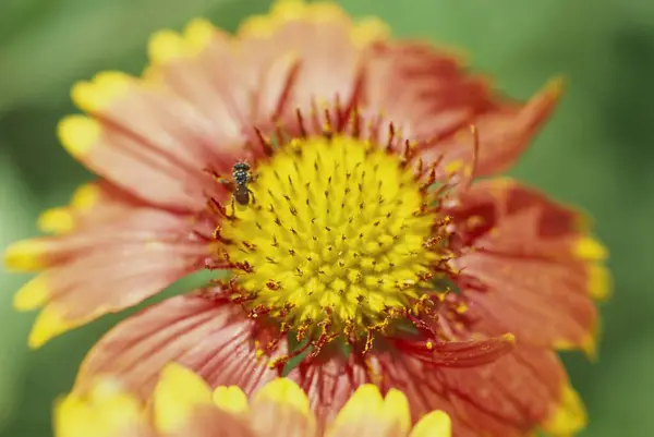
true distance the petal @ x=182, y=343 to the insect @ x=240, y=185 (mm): 15
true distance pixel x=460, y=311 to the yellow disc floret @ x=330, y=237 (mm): 15
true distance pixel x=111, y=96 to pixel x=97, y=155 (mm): 7
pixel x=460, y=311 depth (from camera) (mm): 123
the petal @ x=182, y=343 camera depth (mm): 119
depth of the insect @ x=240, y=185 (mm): 120
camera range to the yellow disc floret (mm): 120
